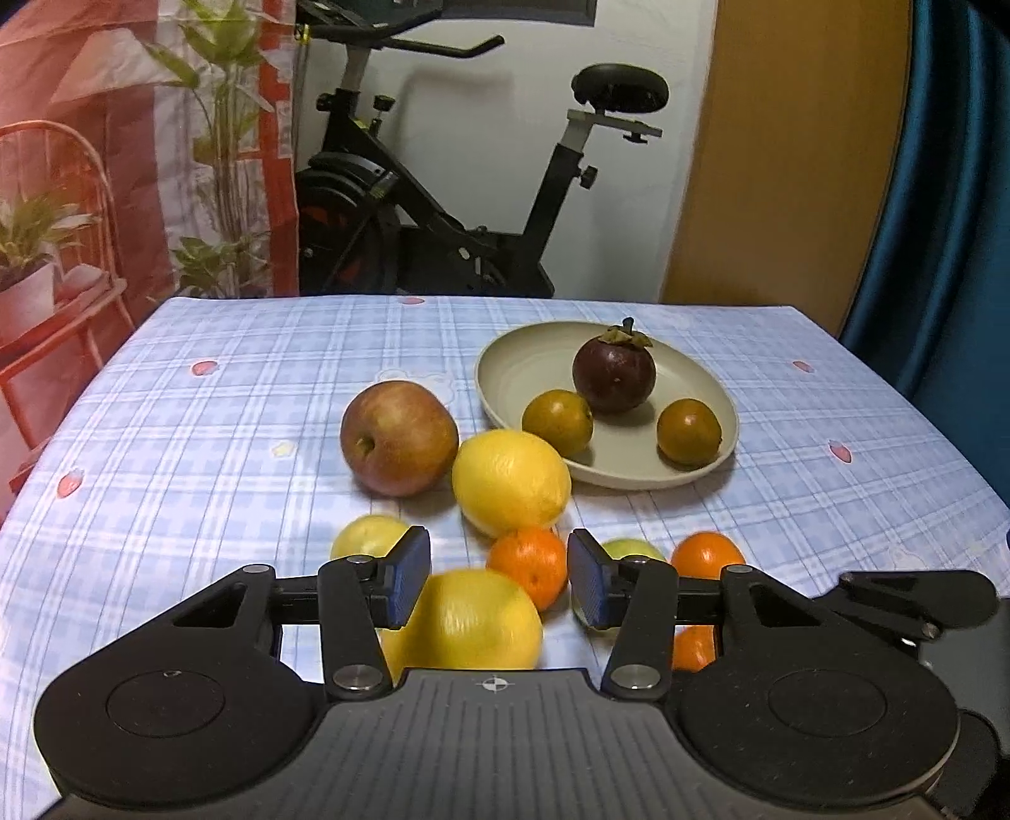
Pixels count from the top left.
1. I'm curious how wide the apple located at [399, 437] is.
6.3 cm
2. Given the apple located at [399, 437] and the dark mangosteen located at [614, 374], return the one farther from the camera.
The dark mangosteen
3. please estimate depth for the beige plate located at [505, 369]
35.7 cm
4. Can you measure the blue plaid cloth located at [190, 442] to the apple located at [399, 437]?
17.0 cm
